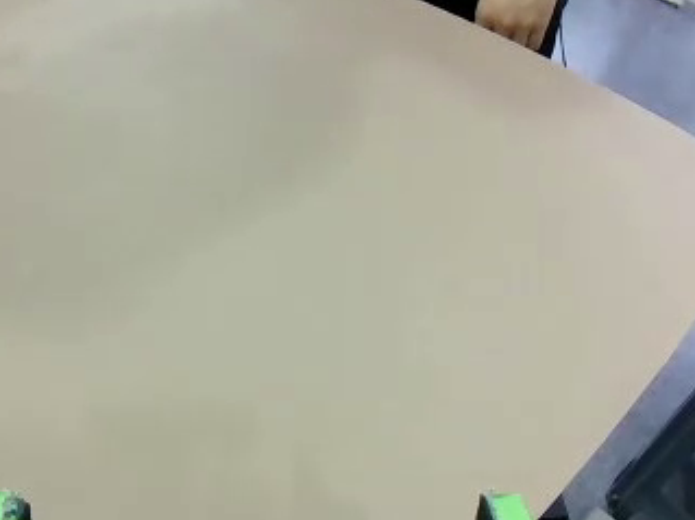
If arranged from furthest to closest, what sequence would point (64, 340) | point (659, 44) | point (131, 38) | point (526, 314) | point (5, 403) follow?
point (659, 44)
point (131, 38)
point (526, 314)
point (64, 340)
point (5, 403)

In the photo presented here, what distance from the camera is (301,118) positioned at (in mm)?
605

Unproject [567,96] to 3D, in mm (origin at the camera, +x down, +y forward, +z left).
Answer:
(-143, 668, -195)

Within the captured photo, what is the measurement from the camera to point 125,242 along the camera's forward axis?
0.491 m

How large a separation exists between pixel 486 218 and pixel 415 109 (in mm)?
135

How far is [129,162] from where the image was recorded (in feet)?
1.813

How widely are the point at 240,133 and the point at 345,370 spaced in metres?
0.232

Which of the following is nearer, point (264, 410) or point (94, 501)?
point (94, 501)

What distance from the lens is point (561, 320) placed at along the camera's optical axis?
0.474m

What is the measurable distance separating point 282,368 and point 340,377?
1.29 inches

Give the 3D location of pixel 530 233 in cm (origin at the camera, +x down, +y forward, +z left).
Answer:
(-1.9, 53.1, -12.6)

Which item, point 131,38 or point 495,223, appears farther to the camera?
point 131,38

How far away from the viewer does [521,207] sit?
0.550m

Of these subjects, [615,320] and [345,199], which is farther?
[345,199]

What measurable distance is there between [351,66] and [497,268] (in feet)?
0.847

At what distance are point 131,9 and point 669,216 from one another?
528 millimetres

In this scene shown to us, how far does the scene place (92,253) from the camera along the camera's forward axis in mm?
481

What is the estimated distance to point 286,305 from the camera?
18.24 inches

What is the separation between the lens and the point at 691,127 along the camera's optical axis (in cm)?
234.3

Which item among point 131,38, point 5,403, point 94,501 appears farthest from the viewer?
point 131,38

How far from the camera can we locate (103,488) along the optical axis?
36.2cm

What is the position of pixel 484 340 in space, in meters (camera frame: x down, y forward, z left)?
(0.046, 0.457, -0.081)

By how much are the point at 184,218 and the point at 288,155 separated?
0.331ft
